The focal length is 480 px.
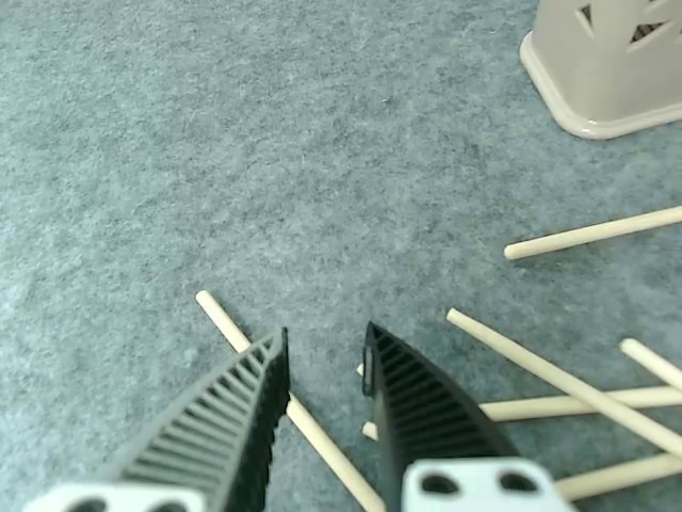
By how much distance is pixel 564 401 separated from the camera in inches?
5.54

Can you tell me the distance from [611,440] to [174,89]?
0.21 metres

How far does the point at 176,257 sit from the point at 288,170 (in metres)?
0.05

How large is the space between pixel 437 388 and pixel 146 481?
0.189 ft

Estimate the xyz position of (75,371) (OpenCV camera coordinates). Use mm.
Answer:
(-88, 42, 167)

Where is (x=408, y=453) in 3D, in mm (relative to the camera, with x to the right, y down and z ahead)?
(14, 36, 85)

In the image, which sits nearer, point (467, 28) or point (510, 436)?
point (510, 436)

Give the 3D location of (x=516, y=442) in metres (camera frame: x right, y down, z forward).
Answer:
(0.054, 0.055, 0.141)

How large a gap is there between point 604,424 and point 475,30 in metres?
0.16

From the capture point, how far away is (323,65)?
0.697 feet

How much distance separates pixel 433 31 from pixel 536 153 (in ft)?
0.24

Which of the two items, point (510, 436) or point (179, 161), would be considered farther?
point (179, 161)

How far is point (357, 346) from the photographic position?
6.23 inches

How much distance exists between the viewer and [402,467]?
8.3 cm

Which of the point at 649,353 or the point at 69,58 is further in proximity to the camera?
the point at 69,58

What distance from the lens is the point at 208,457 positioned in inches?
3.25

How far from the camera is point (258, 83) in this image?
0.701 feet

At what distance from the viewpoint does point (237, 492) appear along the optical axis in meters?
0.08

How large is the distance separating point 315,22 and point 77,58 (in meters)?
0.12

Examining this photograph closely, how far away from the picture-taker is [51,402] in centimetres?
16.3

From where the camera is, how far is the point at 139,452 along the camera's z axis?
84mm
